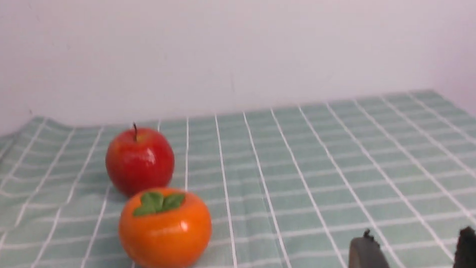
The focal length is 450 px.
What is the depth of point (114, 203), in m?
0.54
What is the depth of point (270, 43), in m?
0.75
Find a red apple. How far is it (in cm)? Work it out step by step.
Location: (140, 162)
Opposite edges: (106, 167), (172, 148)
Apparent size = √((172 − 106)² + (167 − 148)²) = 69 px
Actual size ≈ 7.7 cm
Distance from the camera = focal length × actual size / apparent size = 450 × 7.7 / 69 = 50.2 cm
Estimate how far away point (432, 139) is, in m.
0.61
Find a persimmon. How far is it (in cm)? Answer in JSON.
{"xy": [165, 229], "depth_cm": 38.6}
